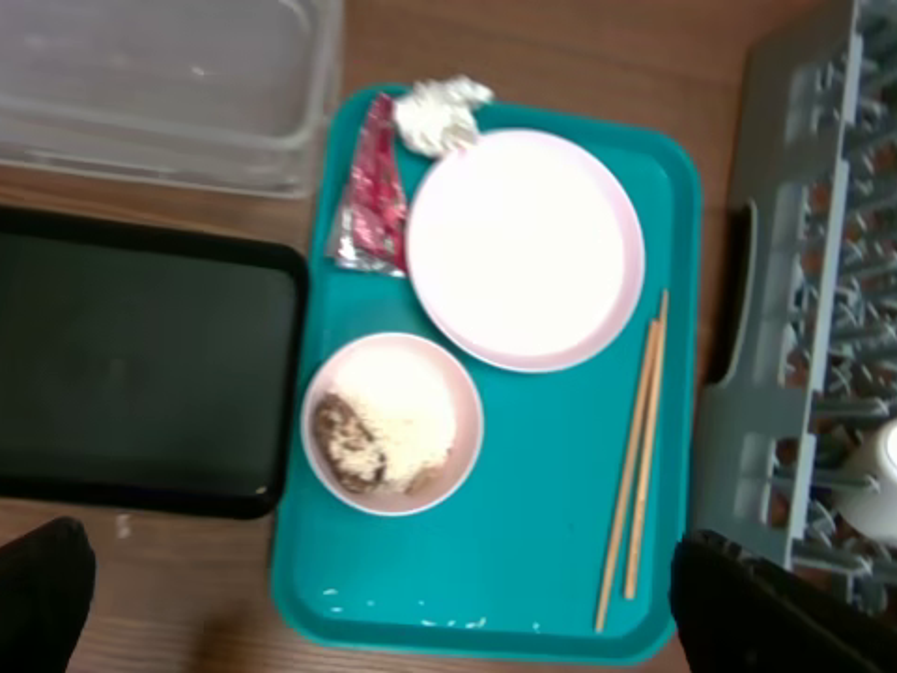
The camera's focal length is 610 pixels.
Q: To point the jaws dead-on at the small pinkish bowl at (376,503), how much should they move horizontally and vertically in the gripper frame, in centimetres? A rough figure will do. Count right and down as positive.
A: (-1, 20)
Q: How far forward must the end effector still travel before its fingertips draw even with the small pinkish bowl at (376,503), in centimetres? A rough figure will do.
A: 24
